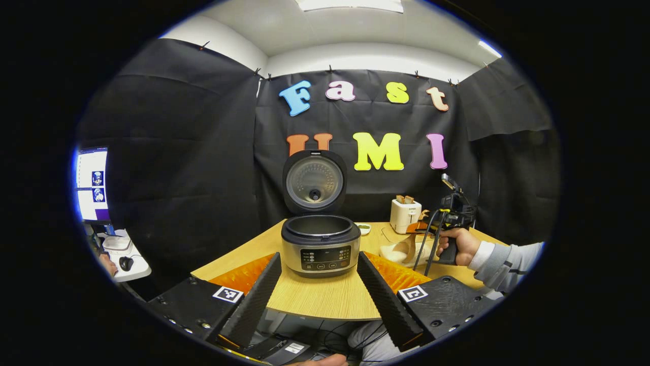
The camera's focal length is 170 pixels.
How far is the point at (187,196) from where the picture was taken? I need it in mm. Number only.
646
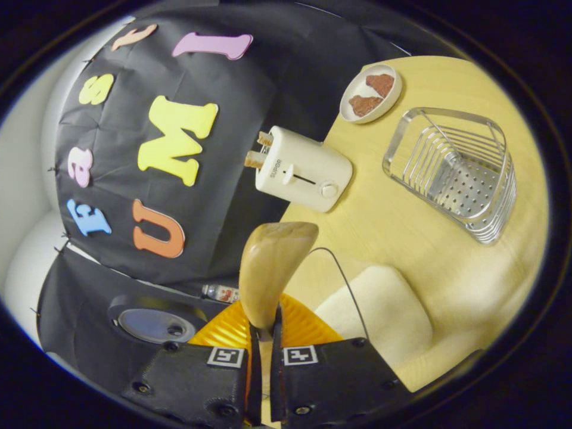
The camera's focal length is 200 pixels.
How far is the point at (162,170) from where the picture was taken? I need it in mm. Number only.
620
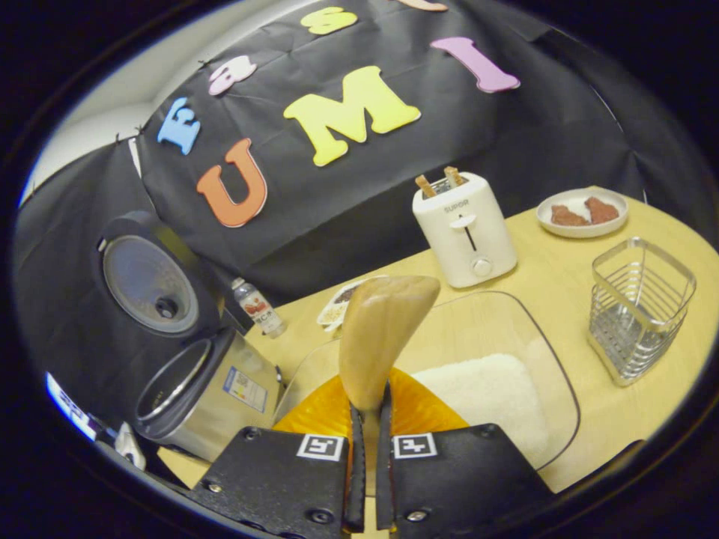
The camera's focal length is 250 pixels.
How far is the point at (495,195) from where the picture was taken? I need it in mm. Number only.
587
